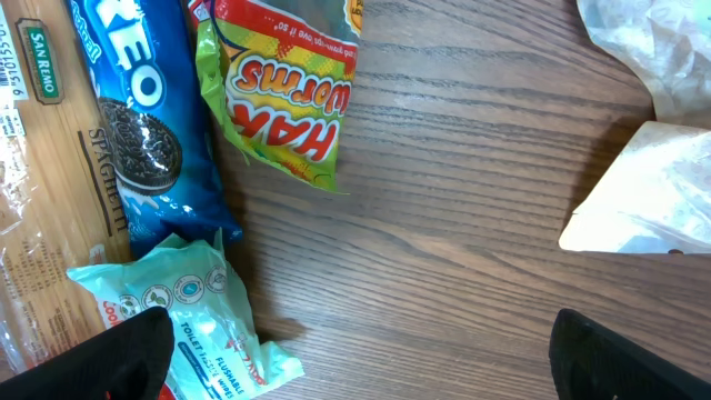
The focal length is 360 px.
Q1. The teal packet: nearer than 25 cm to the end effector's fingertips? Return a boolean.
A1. True

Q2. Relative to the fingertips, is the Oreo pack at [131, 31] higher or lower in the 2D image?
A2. Higher

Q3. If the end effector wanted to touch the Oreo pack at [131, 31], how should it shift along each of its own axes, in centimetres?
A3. Left by 9.6 cm; up by 7.0 cm; forward by 9.8 cm

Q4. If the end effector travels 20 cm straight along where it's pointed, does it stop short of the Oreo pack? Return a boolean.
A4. False

